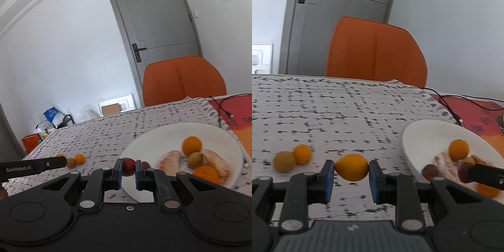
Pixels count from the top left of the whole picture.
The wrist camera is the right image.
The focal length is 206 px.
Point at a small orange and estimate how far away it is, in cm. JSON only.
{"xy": [303, 153], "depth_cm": 24.3}
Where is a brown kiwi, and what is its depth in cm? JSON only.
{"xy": [284, 162], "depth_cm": 22.6}
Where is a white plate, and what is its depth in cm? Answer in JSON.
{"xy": [426, 133], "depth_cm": 33.4}
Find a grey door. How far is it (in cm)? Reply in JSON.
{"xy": [343, 1], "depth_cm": 149.0}
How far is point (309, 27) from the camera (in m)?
1.52
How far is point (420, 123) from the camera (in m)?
0.34
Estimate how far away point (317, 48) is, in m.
1.63
